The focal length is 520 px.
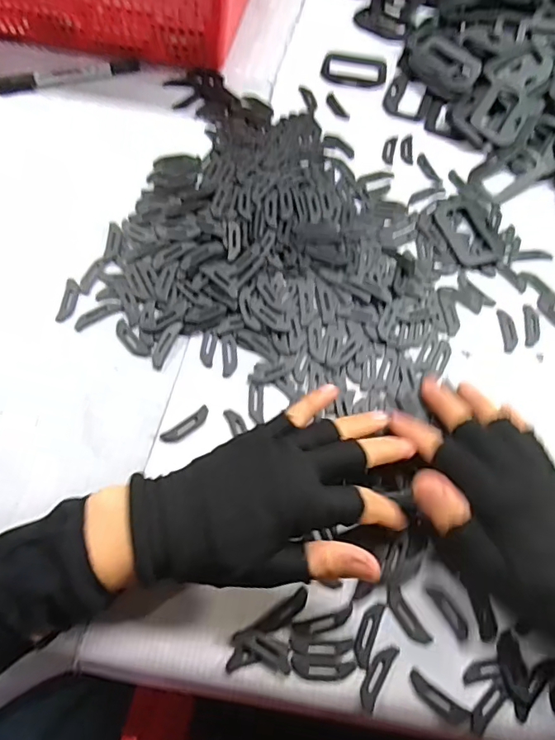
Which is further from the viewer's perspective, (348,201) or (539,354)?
(348,201)

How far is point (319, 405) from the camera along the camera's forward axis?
0.316 m

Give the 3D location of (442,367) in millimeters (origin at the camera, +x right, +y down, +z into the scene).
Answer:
(115, -2, 366)

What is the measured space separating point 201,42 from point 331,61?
0.416 ft

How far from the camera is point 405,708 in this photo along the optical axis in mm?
277

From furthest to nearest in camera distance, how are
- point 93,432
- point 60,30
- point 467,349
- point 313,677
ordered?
1. point 60,30
2. point 467,349
3. point 93,432
4. point 313,677

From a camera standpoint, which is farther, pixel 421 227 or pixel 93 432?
pixel 421 227

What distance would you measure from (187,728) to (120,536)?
265 mm

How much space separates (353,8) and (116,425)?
1.627 feet

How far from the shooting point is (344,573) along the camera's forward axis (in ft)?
0.851

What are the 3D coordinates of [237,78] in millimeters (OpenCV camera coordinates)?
(-38, -274, 490)

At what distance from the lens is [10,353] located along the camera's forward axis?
1.179ft

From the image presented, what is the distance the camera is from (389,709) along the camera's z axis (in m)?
0.277

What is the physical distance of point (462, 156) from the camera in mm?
456

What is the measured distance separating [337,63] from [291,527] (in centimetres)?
45.2

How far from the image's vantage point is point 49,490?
12.60 inches

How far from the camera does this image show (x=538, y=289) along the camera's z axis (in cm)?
39.7

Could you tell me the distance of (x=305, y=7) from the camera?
0.544 meters

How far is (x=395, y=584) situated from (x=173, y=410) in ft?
0.567

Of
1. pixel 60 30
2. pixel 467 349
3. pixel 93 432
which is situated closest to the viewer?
pixel 93 432

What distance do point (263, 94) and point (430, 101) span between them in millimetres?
155

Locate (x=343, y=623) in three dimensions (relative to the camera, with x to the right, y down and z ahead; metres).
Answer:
(0.037, 0.142, 0.293)

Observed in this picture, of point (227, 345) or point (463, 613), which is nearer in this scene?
point (463, 613)
